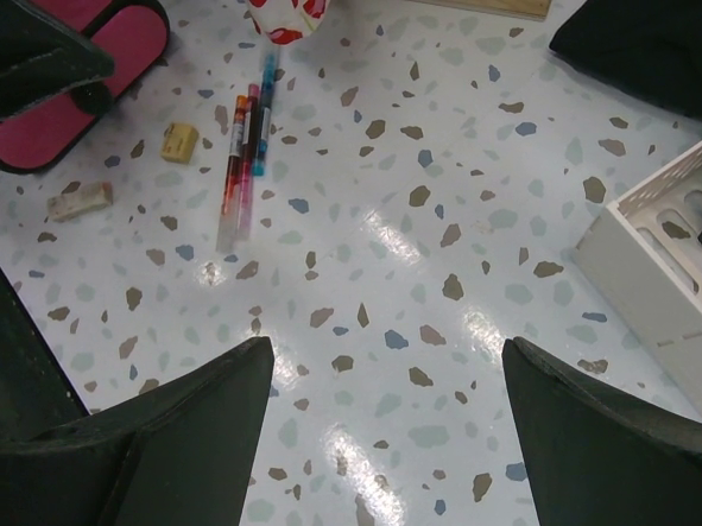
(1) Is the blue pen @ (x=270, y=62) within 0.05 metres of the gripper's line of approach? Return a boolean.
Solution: False
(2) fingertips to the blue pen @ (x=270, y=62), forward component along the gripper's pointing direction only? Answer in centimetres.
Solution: ~33.8 centimetres
